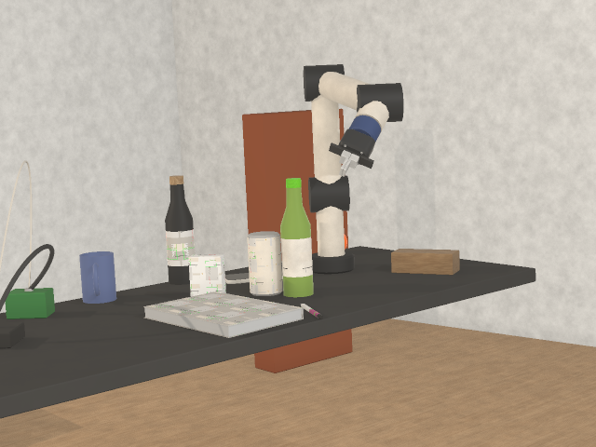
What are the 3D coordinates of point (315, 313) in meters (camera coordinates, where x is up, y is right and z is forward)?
(-0.161, 0.031, 1.850)

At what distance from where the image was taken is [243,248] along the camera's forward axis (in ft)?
18.366

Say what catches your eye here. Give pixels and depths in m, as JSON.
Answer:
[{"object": "block", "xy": [426, 261], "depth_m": 2.206}, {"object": "can", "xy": [264, 264], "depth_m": 2.042}]

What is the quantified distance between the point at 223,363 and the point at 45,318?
2424mm

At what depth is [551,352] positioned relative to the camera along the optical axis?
4271 millimetres

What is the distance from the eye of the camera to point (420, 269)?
221.4 centimetres

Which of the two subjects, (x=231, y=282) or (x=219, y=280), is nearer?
(x=219, y=280)

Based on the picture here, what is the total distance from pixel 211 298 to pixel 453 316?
9.727 ft

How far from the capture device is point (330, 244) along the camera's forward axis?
7.454 ft

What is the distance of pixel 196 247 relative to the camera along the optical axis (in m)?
5.838

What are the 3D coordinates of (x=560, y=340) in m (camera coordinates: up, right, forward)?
(-0.500, 1.122, 4.428)

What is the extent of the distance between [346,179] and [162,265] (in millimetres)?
3620

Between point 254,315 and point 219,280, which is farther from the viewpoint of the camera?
point 219,280

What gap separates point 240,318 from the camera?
176.9 centimetres

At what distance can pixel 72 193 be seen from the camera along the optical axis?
527.2 cm

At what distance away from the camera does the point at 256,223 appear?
411.0 cm

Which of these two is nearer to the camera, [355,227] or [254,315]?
[254,315]

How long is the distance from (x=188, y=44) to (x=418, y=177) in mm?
1643
